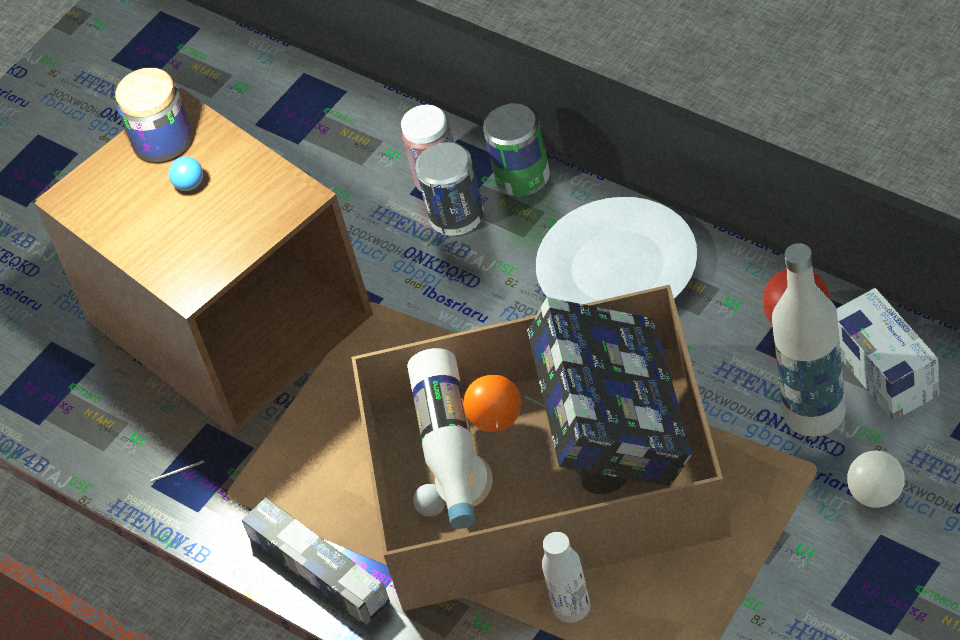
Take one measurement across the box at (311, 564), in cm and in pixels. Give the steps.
Physical size: about 5.3 cm
Edge pixels: (302, 578), (328, 543)
Size in the image = sqrt((328 - 302)^2 + (578 - 543)^2) = 44 px
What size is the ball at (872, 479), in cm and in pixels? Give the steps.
Physical size: about 6.6 cm
Edge pixels: (847, 479), (904, 479)
Size in the image = 904 - 847 = 57 px
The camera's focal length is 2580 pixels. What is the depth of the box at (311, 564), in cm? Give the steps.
Depth = focal length * physical size / size in the image = 2580 * 5.3 / 44 = 310.8 cm
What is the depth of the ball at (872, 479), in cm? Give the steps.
Depth = focal length * physical size / size in the image = 2580 * 6.6 / 57 = 298.7 cm
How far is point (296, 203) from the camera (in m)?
3.174
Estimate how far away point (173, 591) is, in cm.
410.8
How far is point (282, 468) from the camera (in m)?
3.224
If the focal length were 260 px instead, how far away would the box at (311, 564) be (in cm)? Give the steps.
Depth = focal length * physical size / size in the image = 260 * 5.3 / 44 = 31.3 cm
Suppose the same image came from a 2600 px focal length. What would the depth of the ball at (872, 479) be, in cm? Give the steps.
Depth = focal length * physical size / size in the image = 2600 * 6.6 / 57 = 301.1 cm
